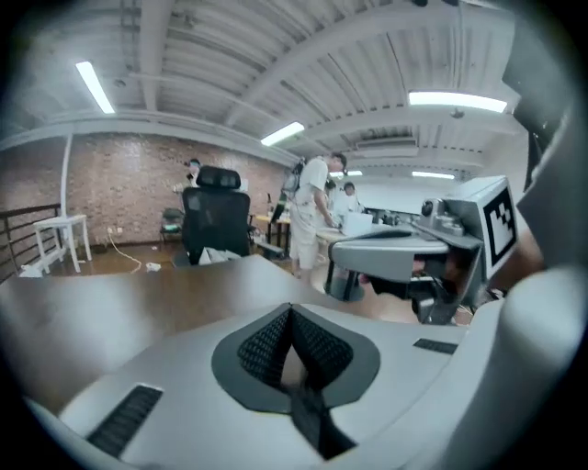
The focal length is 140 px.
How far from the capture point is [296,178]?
4.873 ft

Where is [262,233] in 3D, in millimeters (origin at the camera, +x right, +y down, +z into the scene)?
(-766, 91, 3768)

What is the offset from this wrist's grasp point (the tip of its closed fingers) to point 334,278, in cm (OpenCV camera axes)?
(65.8, 66.8, 183.3)

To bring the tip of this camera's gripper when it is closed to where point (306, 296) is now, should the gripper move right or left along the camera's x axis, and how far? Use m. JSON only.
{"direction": "right", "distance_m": 0.039}

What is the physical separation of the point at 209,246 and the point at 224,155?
313.9 centimetres

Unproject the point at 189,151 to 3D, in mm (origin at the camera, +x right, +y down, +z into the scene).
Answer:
(-2247, -1783, 2449)

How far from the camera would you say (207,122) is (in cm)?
211.9

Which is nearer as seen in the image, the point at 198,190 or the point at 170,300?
the point at 170,300

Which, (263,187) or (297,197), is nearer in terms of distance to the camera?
(297,197)

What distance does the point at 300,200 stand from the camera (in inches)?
56.14

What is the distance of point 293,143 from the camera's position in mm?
3392

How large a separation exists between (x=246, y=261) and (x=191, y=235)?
0.52 meters

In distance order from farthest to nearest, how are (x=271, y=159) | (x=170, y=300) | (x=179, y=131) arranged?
(x=271, y=159), (x=179, y=131), (x=170, y=300)

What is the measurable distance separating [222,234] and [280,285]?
2.297ft

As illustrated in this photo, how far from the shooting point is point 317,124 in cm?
274.3

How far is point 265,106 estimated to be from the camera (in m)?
2.19

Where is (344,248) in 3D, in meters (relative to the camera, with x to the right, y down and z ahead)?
(0.052, 0.017, 0.125)

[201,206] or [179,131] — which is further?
[179,131]

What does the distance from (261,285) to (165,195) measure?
129.78 inches

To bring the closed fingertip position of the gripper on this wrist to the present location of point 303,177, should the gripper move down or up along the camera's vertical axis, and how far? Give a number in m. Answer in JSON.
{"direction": "up", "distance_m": 0.600}

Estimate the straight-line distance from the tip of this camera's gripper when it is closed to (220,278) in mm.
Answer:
400

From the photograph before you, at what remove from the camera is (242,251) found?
3.429ft

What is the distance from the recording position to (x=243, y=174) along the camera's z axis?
3491 mm

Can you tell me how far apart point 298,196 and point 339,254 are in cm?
136.1

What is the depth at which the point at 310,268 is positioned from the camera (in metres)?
1.54

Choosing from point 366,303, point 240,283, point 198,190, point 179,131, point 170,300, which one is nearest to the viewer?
point 170,300

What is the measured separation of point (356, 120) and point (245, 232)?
2.92 m
